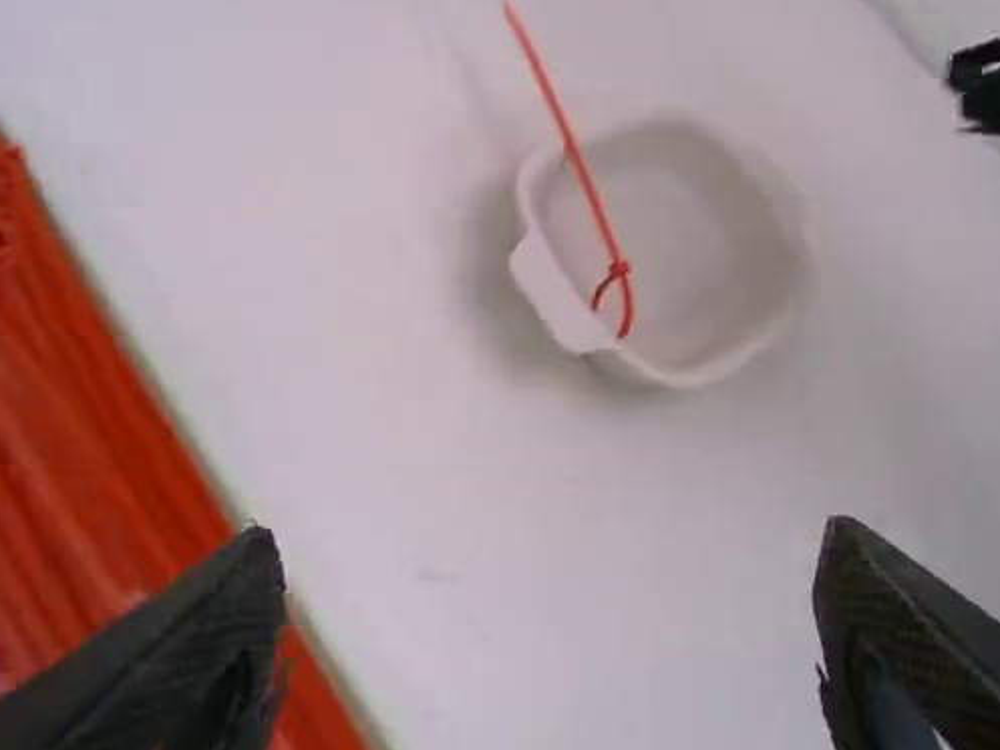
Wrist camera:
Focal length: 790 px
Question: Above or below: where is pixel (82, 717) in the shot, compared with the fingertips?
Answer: below

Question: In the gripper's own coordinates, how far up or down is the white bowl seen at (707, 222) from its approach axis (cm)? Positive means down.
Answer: 11.3

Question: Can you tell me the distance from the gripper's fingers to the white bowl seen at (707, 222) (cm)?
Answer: 41.8

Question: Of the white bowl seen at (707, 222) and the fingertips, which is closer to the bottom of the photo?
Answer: the fingertips

